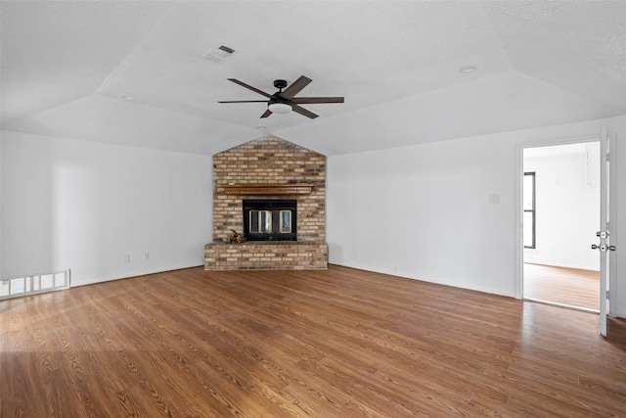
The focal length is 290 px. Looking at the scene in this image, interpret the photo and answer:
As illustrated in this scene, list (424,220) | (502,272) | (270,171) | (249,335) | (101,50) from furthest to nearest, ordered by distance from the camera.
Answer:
(270,171), (424,220), (502,272), (249,335), (101,50)

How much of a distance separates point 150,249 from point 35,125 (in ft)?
7.97

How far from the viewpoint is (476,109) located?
12.0 ft

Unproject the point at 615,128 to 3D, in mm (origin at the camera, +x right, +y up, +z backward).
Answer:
(3388, 898, -3264)

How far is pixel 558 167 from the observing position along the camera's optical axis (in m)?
6.04

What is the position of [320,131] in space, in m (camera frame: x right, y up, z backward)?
(0.13, 1.38, -5.21)

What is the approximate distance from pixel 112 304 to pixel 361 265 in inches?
157

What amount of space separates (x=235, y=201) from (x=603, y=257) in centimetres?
555

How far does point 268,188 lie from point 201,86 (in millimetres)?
2677

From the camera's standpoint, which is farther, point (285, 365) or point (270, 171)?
point (270, 171)

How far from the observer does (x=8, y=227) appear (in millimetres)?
3930

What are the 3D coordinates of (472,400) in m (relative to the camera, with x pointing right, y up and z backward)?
(1.03, -1.24, -1.89)

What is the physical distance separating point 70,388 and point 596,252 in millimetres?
7914

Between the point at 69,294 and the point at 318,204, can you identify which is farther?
the point at 318,204

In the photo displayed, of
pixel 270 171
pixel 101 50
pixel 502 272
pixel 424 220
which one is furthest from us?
pixel 270 171

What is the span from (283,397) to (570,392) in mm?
1939

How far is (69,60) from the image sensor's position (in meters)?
2.32

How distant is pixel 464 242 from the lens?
4.41 meters

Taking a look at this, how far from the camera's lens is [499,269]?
4.08 m

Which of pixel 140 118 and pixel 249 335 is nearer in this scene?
pixel 249 335

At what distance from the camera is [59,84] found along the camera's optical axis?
2.81 m

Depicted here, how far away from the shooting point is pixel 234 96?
11.9 ft

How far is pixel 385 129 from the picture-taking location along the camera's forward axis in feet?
15.2
